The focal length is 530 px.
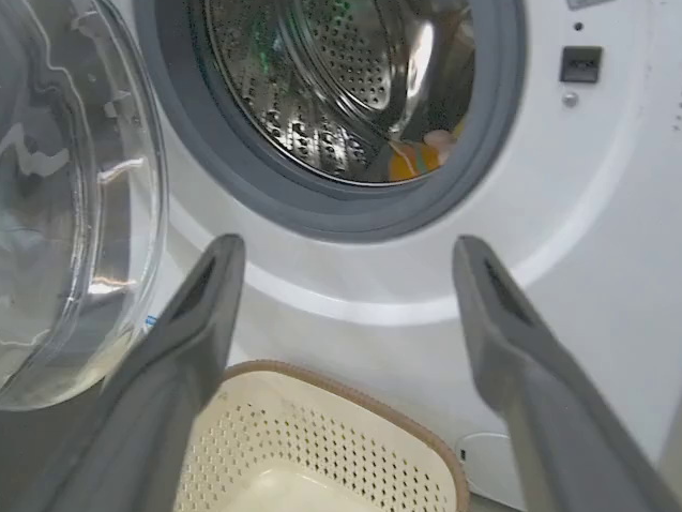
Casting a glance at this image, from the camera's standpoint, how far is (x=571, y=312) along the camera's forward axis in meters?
0.389

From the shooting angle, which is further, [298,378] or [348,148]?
[348,148]

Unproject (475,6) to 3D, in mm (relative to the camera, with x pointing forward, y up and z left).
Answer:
(317, 155, -84)

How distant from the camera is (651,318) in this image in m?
0.362

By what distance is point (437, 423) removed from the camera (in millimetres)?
534

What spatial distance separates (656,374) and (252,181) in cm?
37.5

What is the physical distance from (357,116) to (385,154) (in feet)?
0.410

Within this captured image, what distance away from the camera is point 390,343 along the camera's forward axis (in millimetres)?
500

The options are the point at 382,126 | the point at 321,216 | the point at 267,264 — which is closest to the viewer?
the point at 321,216

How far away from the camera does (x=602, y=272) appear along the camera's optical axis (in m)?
0.360

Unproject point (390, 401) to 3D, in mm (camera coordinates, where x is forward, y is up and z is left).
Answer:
(548, -148, -50)

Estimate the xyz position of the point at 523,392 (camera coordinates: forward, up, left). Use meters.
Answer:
(0.081, -0.020, -0.027)

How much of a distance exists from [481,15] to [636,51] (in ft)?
0.300

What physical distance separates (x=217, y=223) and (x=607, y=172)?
0.371 m

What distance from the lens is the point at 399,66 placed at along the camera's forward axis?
0.763 metres

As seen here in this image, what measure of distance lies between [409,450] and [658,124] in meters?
0.367

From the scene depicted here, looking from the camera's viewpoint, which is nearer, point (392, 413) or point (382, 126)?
point (392, 413)

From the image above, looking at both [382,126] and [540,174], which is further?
[382,126]

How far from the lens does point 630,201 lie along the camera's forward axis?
0.325 metres

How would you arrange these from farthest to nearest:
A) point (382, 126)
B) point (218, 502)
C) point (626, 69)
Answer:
1. point (382, 126)
2. point (218, 502)
3. point (626, 69)

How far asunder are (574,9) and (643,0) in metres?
0.038

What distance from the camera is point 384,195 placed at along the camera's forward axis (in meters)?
0.501

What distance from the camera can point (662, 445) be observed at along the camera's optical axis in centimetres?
41.9
